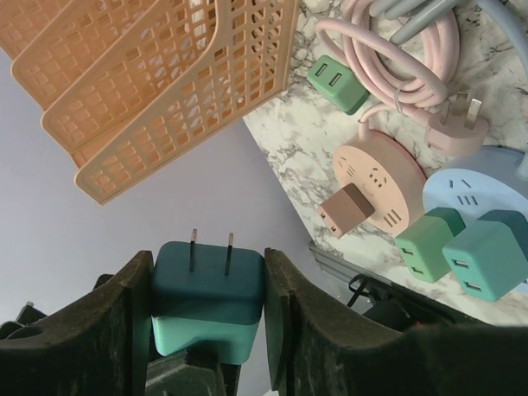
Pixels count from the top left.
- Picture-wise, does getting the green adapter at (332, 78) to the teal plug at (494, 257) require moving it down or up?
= down
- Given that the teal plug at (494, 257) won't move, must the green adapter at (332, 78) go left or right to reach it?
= right
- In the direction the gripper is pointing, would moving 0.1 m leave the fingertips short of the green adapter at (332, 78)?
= yes
